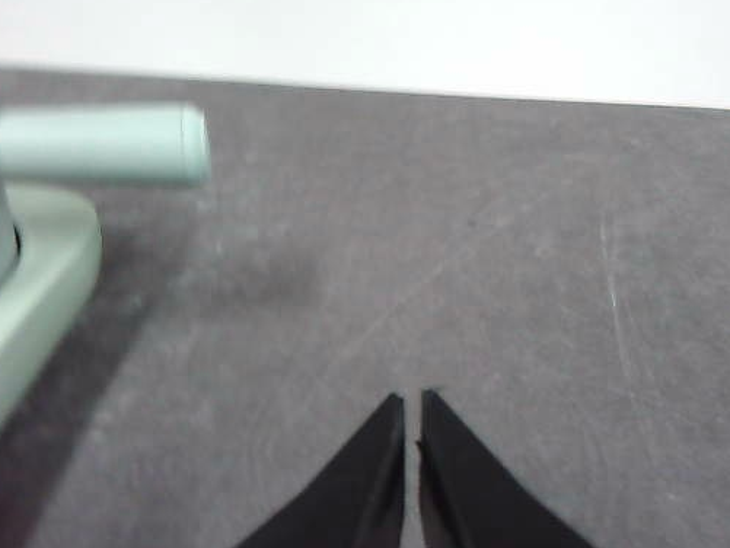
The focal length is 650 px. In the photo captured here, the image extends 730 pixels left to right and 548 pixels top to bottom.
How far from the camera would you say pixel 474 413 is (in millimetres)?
303

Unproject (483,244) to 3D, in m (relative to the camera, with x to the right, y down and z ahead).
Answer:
(0.079, -0.020, 0.433)

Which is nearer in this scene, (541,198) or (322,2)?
(541,198)

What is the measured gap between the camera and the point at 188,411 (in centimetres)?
30.0

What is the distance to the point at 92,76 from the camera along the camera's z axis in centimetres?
68.9

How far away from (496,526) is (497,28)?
651 millimetres

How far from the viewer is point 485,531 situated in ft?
0.25

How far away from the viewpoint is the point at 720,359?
0.34m

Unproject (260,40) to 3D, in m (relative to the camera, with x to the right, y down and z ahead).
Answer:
(-0.107, -0.240, 0.678)

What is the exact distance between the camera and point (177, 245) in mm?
418

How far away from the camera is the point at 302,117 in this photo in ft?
2.03

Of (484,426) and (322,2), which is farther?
(322,2)

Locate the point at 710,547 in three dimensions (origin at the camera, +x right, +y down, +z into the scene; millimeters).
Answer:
(132, 104, 246)

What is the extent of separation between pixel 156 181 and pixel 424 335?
157 millimetres

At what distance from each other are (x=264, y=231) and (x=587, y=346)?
0.714ft

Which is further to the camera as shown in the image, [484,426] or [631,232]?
[631,232]

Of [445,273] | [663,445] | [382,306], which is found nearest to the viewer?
[663,445]

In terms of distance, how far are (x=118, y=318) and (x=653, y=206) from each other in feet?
1.25

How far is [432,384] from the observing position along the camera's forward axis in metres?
0.32

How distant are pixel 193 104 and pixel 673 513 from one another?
1.764 feet

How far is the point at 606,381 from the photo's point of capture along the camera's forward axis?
12.72 inches

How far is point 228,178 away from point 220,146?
2.51 inches

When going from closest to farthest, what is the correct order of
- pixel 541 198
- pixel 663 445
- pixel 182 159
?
1. pixel 182 159
2. pixel 663 445
3. pixel 541 198
